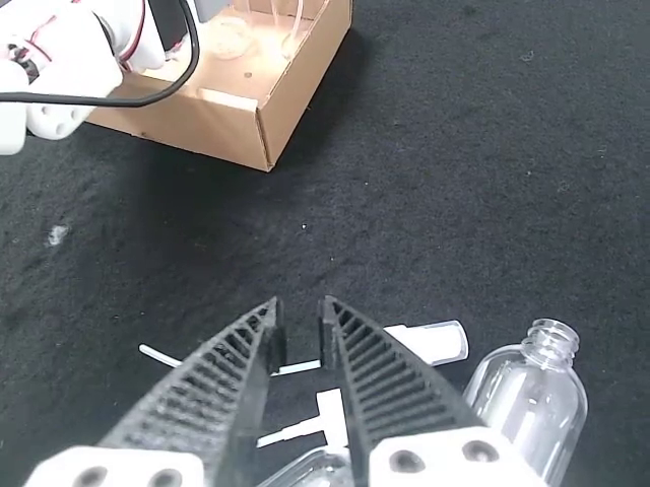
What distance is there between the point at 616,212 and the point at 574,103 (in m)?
0.080

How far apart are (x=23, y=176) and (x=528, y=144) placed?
306 mm

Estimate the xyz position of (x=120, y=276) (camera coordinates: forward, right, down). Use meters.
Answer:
(0.248, -0.107, 0.021)

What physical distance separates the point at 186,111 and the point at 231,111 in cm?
3.2

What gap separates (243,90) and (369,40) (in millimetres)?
98

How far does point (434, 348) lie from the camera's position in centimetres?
20.7

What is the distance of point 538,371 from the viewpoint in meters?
0.176

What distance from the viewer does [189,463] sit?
0.241 ft

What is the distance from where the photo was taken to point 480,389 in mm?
182

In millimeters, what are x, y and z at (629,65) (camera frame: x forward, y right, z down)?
(300, 203, -113)

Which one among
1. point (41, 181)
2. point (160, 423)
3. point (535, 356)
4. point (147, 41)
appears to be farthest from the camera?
point (41, 181)

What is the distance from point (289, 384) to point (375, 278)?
6.8 centimetres

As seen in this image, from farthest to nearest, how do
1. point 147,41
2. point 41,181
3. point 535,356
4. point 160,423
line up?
point 41,181 > point 147,41 > point 535,356 > point 160,423

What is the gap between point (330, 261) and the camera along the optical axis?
245mm

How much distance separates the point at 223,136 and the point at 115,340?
0.124 m

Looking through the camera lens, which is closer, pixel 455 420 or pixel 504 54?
pixel 455 420

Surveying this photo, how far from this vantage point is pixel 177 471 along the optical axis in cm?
7.2

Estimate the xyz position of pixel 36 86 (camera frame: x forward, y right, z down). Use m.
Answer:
(0.180, -0.111, -0.059)

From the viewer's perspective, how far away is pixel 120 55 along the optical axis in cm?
22.6

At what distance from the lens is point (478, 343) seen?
8.61 inches

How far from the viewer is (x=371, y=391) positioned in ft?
0.316

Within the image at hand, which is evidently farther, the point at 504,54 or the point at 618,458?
the point at 504,54
